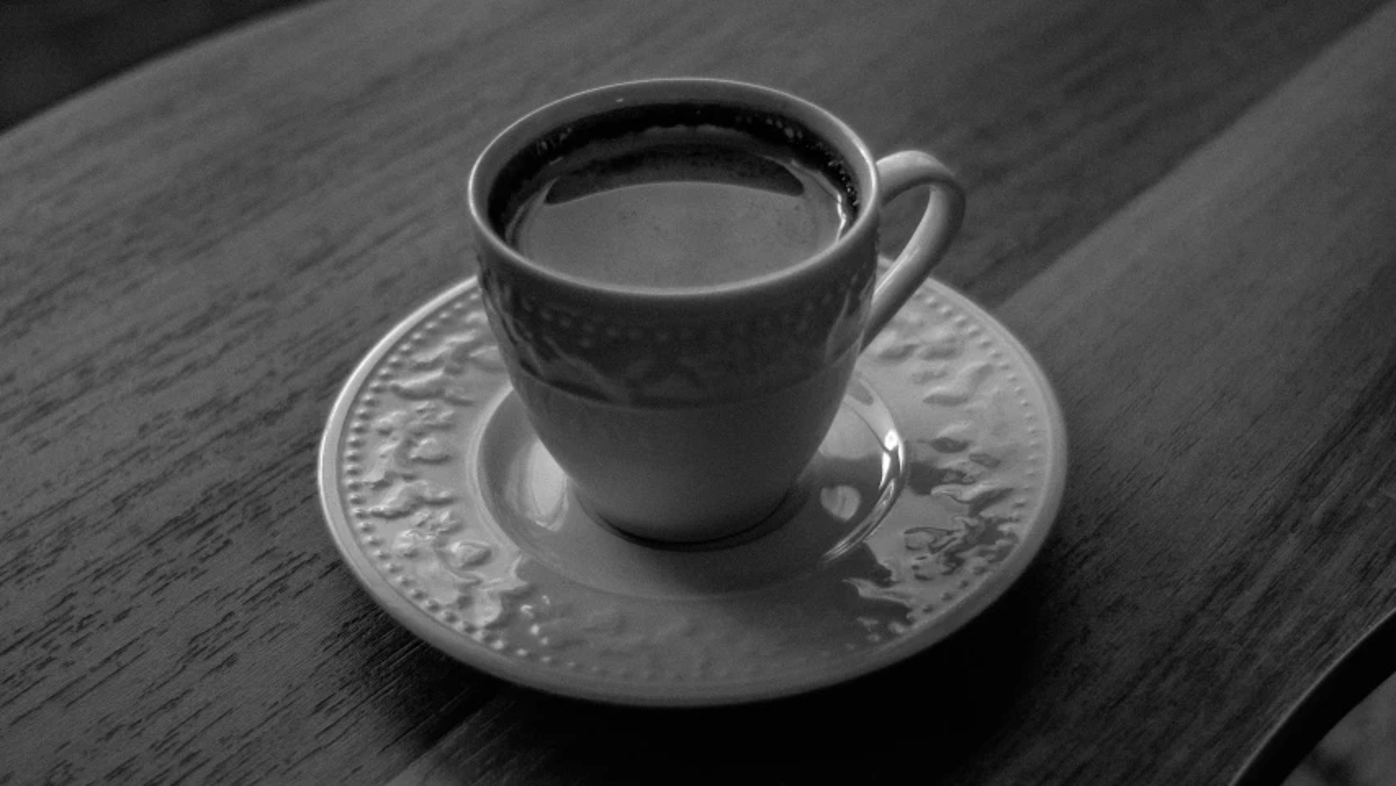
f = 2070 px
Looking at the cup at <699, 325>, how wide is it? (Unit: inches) Approx. 2.7 inches
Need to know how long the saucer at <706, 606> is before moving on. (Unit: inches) Approx. 4.7 inches
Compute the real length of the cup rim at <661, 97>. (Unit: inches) Approx. 2.7 inches
